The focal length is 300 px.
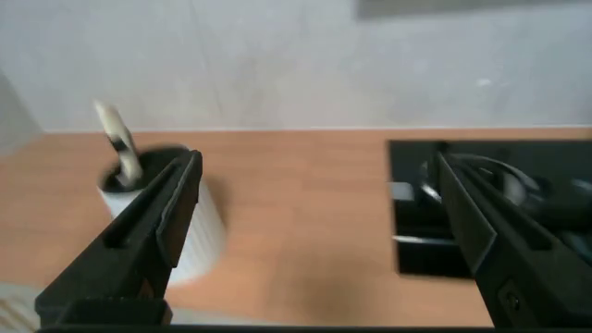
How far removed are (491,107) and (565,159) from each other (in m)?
0.209

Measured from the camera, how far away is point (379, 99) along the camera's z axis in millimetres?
862

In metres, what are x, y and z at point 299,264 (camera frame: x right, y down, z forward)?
(0.007, 0.172, 0.534)

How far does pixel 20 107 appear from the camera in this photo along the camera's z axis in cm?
110.8

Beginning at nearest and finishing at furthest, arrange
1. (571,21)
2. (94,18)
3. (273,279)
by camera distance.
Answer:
(273,279) → (571,21) → (94,18)

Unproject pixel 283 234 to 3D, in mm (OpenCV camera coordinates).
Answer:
(-23, 133, 595)

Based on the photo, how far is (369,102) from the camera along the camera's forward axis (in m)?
0.874

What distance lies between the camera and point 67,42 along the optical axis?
953 mm

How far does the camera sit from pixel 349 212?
628 mm

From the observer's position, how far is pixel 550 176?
656 mm

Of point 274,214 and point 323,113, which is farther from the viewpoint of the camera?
point 323,113

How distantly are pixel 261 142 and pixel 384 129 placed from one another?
0.365 metres

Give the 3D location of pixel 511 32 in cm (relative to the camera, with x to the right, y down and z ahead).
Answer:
(50.9, -31.4, 70.8)

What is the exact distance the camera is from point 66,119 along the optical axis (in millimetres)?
1160

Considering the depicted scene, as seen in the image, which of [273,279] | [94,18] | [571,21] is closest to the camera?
[273,279]

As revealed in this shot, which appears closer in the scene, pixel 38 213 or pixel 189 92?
pixel 38 213

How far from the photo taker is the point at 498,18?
2.282ft

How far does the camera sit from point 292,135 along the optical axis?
0.913 metres

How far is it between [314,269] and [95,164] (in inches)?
29.92

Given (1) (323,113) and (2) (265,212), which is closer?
(2) (265,212)

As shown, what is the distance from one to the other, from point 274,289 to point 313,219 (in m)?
0.169

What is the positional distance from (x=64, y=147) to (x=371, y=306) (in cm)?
109.8

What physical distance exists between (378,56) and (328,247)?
0.519 meters
